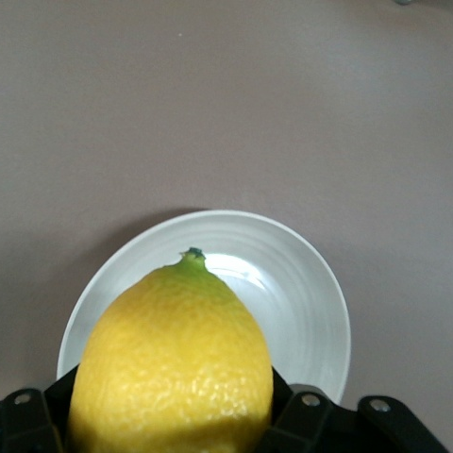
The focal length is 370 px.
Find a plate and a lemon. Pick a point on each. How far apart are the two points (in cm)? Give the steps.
Plate: pixel (281, 278), depth ≈ 25.5 cm
Lemon: pixel (175, 377), depth ≈ 9.4 cm
Difference in the image plane ≈ 6.3 cm
Depth difference = 25.5 - 9.4 = 16.1 cm
Total distance = √(difference in the image plane² + depth difference²) = √(6.3² + 16.1²) = 17.3 cm
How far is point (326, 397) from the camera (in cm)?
10.9
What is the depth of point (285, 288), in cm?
25.7
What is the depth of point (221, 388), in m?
0.10
